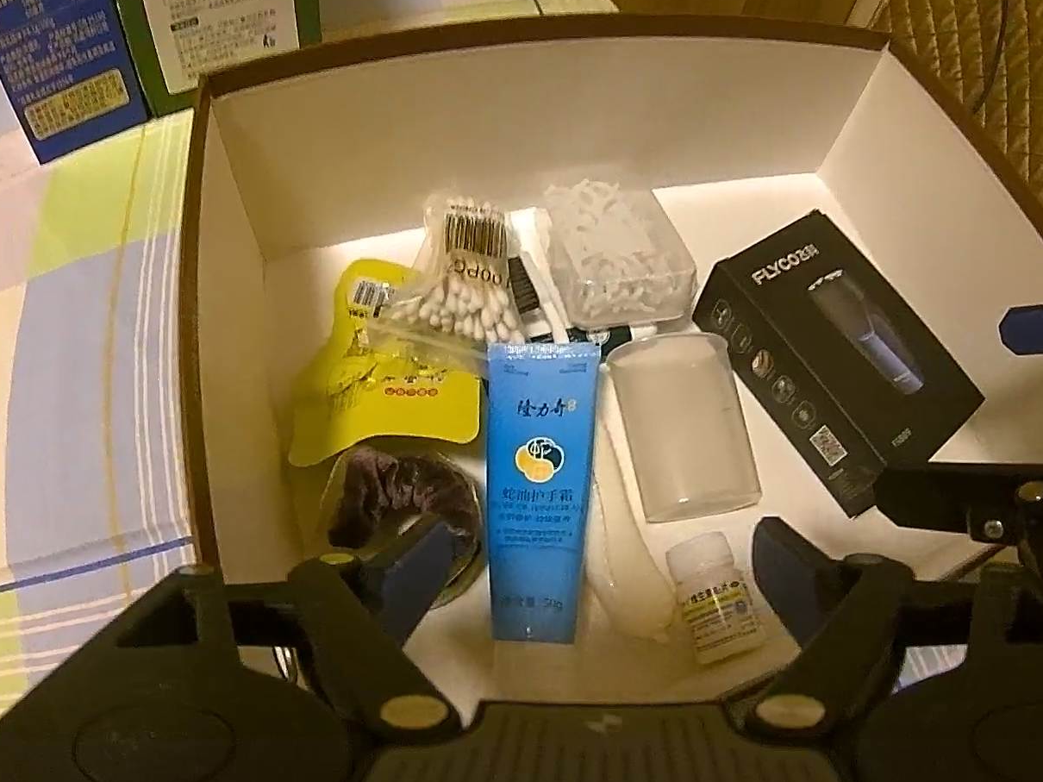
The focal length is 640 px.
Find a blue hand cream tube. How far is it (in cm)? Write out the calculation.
Location: (540, 486)
Opposite edges: (532, 643), (544, 340)
Size in the image = √((544 - 532)² + (643 - 340)²) = 303 px
Real size ≈ 11.8 cm
Depth = focal length × real size / size in the image = 640 × 11.8 / 303 = 24.9 cm
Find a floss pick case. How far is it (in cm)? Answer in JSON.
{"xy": [618, 253], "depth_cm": 28.0}
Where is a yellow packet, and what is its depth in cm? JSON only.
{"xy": [385, 374], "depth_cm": 24.0}
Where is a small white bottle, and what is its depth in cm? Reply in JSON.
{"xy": [717, 598], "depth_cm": 22.7}
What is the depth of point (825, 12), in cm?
72.9
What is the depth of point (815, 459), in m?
0.275
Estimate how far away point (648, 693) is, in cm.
22.1
